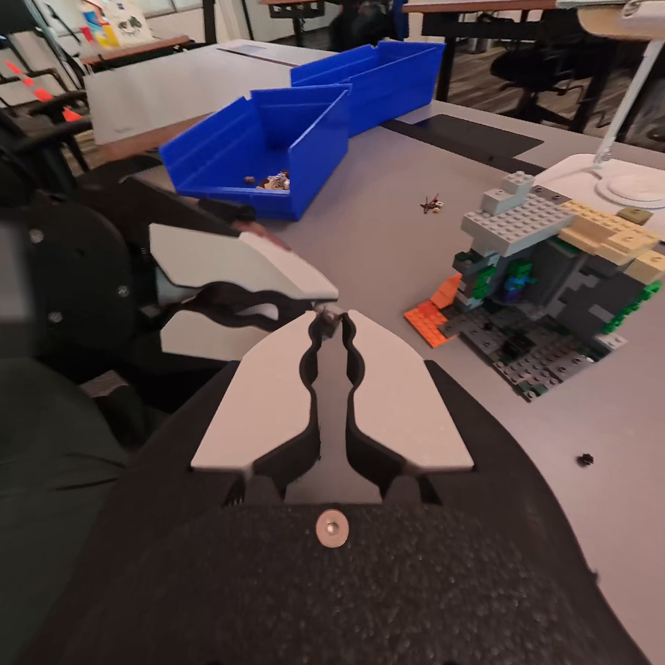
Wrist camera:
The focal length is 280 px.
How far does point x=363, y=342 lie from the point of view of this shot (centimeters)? 10.4 centimeters
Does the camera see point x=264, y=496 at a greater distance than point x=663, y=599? No
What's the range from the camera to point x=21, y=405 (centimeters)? 18.9 centimeters
